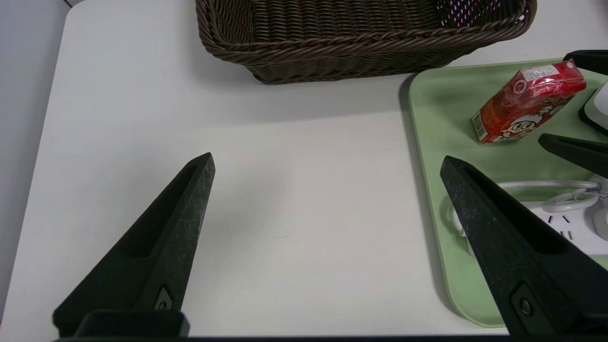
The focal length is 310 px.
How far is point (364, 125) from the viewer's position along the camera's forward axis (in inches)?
13.53

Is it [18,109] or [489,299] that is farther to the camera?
[18,109]

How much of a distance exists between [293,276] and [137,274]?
0.242m

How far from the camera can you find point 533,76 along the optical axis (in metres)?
0.248

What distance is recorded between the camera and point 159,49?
0.389m

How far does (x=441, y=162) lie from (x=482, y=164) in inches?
1.73

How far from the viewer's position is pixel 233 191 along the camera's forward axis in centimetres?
32.6

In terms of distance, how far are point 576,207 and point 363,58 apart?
0.225m

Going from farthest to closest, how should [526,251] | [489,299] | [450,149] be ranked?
[450,149] > [489,299] > [526,251]

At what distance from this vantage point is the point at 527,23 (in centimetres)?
25.8

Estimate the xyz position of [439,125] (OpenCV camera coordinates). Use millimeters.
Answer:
(150, -52, 337)

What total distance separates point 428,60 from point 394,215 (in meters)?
0.167

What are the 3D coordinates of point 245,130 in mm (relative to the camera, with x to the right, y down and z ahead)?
(-66, -48, 348)

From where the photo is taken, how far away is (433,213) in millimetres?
300

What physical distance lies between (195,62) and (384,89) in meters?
0.233

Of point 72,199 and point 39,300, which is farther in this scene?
point 72,199

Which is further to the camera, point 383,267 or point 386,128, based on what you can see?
point 386,128

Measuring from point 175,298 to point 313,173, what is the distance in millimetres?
252

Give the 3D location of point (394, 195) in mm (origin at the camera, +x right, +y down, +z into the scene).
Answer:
(94, 24, 317)

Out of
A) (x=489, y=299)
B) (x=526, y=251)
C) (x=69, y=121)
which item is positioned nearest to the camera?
(x=526, y=251)

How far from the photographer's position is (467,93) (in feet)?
1.141

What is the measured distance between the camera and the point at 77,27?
0.407 metres

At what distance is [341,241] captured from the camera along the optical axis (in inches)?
11.99
